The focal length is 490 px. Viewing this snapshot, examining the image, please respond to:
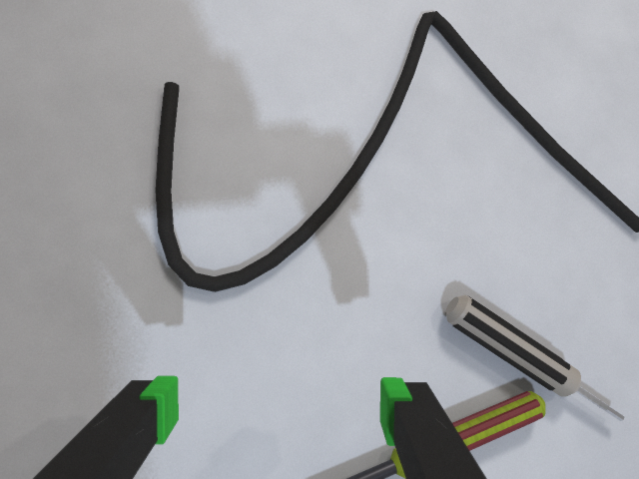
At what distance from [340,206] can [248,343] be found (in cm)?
7.7

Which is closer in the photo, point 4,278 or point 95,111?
point 4,278

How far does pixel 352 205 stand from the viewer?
236 millimetres

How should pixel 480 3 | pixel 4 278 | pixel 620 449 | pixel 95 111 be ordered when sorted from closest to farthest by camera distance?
pixel 4 278 → pixel 95 111 → pixel 620 449 → pixel 480 3

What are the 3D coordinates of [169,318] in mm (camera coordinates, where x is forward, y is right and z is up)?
(207, -64, -34)

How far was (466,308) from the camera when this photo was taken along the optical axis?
0.221 meters

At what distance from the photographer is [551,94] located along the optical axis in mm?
276

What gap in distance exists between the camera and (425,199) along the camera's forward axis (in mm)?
245

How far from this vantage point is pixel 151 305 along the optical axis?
0.207m

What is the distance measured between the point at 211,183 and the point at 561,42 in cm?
21.9

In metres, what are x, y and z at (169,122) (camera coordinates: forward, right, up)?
(0.217, -0.067, 0.052)

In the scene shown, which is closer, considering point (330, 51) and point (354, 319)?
point (354, 319)

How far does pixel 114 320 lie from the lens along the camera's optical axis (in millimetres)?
202

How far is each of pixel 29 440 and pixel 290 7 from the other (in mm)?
227

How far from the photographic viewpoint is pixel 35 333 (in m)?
0.195

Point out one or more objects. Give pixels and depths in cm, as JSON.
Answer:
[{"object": "screwdriver", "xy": [518, 349], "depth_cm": 22.3}]

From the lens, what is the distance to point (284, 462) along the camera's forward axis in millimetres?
206

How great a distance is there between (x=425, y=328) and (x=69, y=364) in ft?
0.509
